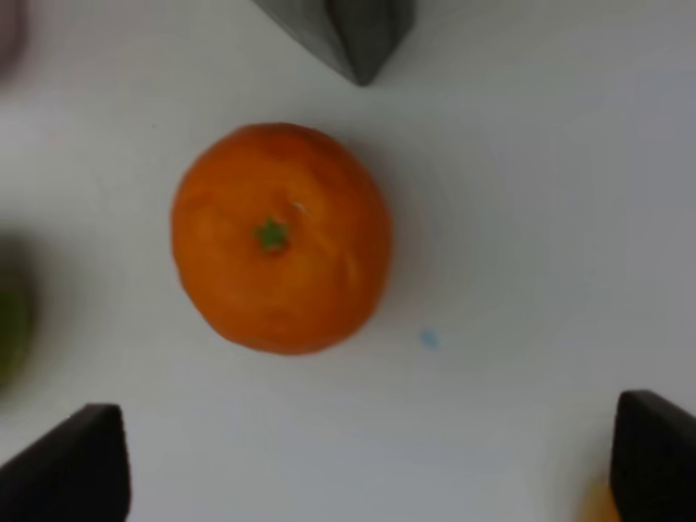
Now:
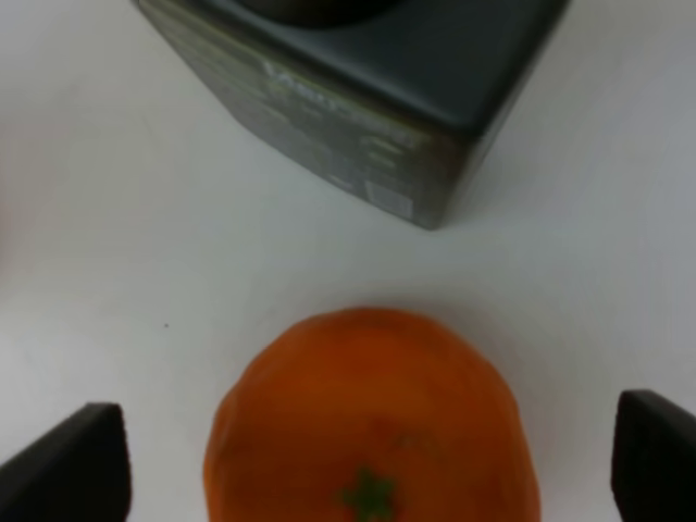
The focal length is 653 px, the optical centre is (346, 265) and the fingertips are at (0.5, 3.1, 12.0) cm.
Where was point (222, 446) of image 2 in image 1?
[182, 197]
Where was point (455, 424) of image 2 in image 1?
[330, 201]
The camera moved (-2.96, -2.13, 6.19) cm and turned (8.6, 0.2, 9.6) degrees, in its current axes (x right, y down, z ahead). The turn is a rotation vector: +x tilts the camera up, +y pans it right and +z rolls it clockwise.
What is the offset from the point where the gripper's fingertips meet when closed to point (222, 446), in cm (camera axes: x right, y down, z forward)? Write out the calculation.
Same point in image 1: (182, 197)
Lens distortion: small
With the camera's turn undone = (182, 197) rotated by (-8.6, -0.2, -9.6) degrees = (179, 323)
Shift in y = 323 − 446 = -123 px
Pixels from centre = 323 − 265 = 58 px
Depth = (focal length × move down − pixels from centre × move ahead) / shift = (653 × (-2.13) − 58 × 6.19) / (-123) = (-1390.89 − 359.02) / (-123) = -1749.91 / (-123) = 14.2 cm
Right of the camera = (x − centre x) × depth / focal length = (222 − 346) × 14.2 / 653 = -2.7 cm
Down from the camera = (y − centre y) × depth / focal length = (446 − 265) × 14.2 / 653 = 3.9 cm
Offset = (right, down, depth) − fingertips = (-2.7, 3.9, 14.2) − (0.5, 3.1, 12.0) = (-3.2, 0.8, 2.2) cm
Between the fingers? no
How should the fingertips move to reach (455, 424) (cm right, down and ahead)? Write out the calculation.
Same point in image 1: (330, 201)
Lens distortion: small
With the camera's turn undone = (330, 201) rotated by (-8.6, -0.2, -9.6) degrees = (326, 303)
Shift in x = 326 − 455 = -129 px
Pixels from centre = 326 − 346 = -20 px
Depth = (focal length × move right − pixels from centre × move ahead) / shift = (653 × (-2.96) − (-20) × 6.19) / (-129) = (-1932.88 − (-123.8)) / (-129) = -1809.08 / (-129) = 14.0 cm
Right of the camera = (x − centre x) × depth / focal length = (455 − 346) × 14.0 / 653 = 2.3 cm
Down from the camera = (y − centre y) × depth / focal length = (424 − 265) × 14.0 / 653 = 3.4 cm
Offset = (right, down, depth) − fingertips = (2.3, 3.4, 14.0) − (0.5, 3.1, 12.0) = (1.8, 0.3, 2.0) cm
Between the fingers? no
